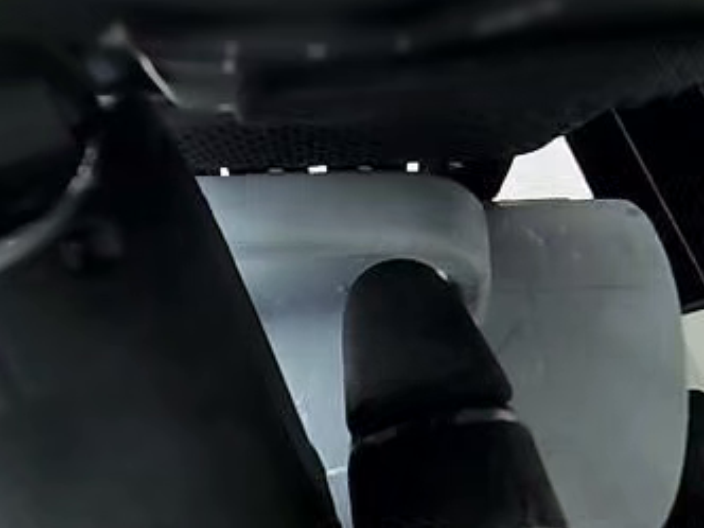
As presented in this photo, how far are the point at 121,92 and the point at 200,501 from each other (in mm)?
35

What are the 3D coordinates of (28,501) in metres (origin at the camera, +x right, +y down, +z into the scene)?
(-0.027, 0.020, 0.050)

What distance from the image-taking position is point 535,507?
0.194ft

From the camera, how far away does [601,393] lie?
0.334 ft

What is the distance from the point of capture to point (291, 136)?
0.072 metres

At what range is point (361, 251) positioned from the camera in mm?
90

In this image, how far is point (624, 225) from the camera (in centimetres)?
11.0

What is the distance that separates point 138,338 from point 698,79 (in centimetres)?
5.7

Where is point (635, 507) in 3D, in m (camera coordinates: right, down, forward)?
(0.046, 0.039, 0.100)

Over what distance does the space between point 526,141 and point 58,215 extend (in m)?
0.050

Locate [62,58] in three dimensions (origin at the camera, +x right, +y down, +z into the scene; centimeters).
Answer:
(-2.2, -1.5, 5.0)

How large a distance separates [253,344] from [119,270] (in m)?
0.014

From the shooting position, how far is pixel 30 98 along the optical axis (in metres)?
0.048

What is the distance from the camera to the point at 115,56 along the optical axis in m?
0.052

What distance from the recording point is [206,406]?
0.170ft

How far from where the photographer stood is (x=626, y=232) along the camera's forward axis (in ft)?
0.359

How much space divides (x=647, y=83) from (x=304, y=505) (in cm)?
5.1

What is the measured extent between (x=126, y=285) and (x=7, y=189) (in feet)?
0.038
